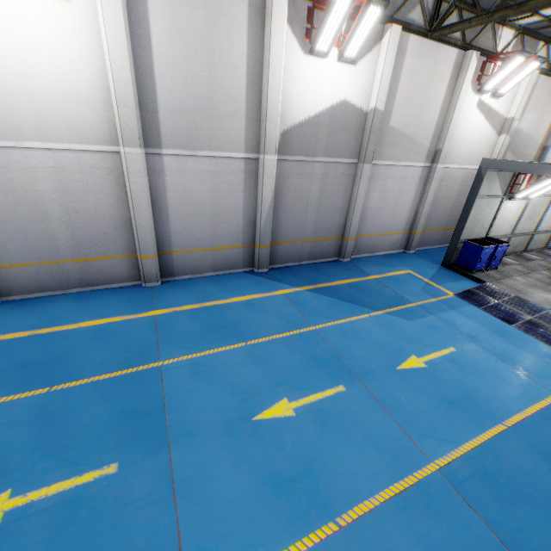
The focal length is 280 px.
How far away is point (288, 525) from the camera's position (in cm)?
376

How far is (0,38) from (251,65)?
17.8 feet

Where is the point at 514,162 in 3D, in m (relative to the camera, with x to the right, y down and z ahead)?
(8.34, -3.95, 9.62)

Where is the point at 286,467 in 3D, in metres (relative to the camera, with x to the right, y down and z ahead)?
(0.17, 3.08, 4.41)

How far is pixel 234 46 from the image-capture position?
729cm

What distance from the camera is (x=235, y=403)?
539 centimetres

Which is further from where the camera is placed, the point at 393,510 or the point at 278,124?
the point at 278,124

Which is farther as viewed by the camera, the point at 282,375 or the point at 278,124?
the point at 278,124

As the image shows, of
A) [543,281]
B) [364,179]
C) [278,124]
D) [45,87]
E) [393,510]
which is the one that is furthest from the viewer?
[543,281]

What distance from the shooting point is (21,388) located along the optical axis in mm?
5309

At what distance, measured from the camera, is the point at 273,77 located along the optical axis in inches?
306

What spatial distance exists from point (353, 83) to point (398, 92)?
200 centimetres

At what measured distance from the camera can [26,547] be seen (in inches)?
133

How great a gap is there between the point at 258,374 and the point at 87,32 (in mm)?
8456

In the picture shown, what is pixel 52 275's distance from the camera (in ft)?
26.0

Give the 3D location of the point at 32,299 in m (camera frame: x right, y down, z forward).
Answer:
(-6.97, 0.68, 7.89)

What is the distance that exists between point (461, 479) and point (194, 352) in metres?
5.54

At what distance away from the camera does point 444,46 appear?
9.75 m

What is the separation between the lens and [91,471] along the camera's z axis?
13.6ft

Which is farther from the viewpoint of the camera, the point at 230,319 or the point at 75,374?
the point at 230,319

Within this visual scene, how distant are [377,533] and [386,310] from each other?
237 inches

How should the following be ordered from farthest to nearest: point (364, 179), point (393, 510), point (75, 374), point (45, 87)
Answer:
point (364, 179), point (45, 87), point (75, 374), point (393, 510)

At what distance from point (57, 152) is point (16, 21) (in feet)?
8.07
